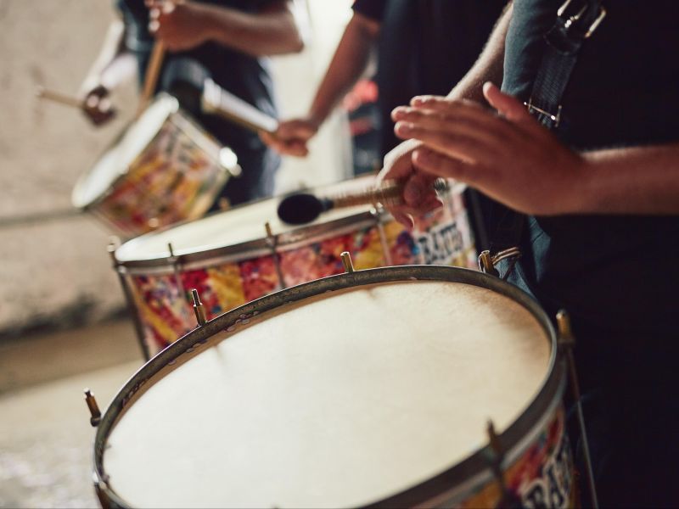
Operator: what is distance of the blurred drum in background at pixel (272, 257) to the camera
Robot: 117.9 cm.
